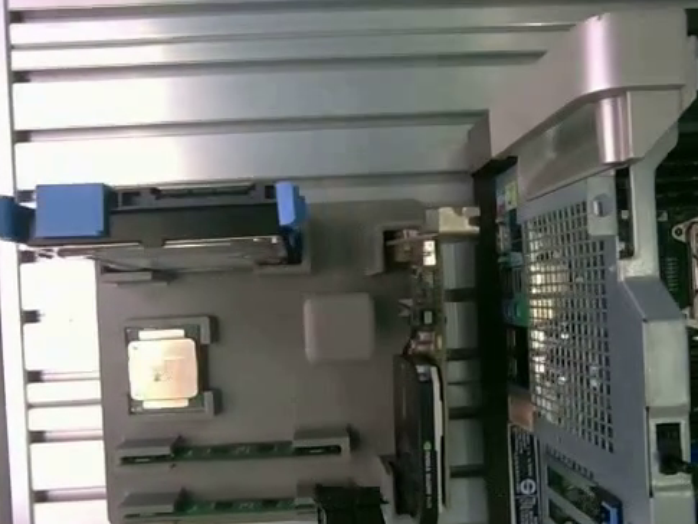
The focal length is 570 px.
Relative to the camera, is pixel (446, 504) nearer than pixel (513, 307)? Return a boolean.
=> true
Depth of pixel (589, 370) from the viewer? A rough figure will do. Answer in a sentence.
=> The distance from the camera to pixel (589, 370) is 0.26 m.
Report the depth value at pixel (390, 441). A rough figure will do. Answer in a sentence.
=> Along the camera's viewing axis, pixel (390, 441) is 0.36 m out.
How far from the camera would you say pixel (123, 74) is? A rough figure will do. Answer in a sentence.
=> The camera's distance to pixel (123, 74) comes out to 0.38 m.
